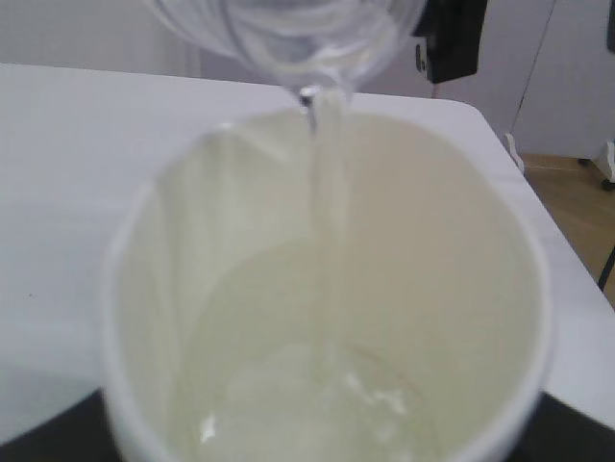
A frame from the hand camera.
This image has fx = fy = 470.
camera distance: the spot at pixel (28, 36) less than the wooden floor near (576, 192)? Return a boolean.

true

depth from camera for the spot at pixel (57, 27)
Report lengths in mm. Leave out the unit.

749

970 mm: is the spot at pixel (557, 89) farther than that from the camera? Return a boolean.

true

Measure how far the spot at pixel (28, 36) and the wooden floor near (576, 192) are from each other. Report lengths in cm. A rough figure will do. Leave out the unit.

167

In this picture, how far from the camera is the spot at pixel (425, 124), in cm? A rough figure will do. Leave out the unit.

44

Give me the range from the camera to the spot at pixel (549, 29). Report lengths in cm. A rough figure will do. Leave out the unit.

147

